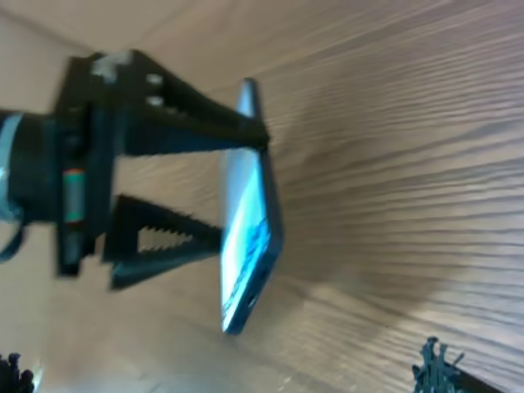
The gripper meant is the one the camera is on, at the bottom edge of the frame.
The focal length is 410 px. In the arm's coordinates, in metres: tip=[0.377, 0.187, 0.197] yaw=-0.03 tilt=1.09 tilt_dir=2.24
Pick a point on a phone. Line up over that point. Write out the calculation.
Phone: at (252, 216)
Spot straight below the gripper: (521, 370)
Offset right in the image ~ -0.052 m
Offset up in the image ~ 0.067 m
Image right, in the arm's axes = (cos(yaw), sin(yaw)) = (cos(-0.03), sin(-0.03)) = (1.000, -0.030)
Image up, in the arm's axes = (-sin(yaw), cos(yaw)) = (0.030, 1.000)
Move = offset right * image right + offset up * image up = -0.052 * (1.000, -0.030) + 0.067 * (0.030, 1.000) = (-0.050, 0.069) m
Goal = tip + move = (0.377, 0.187) + (-0.050, 0.069) = (0.327, 0.256) m
Distance to move = sqrt((-0.050)**2 + 0.069**2) = 0.085 m
Already lined up (within 0.02 m)? 0.085 >= 0.02, so no
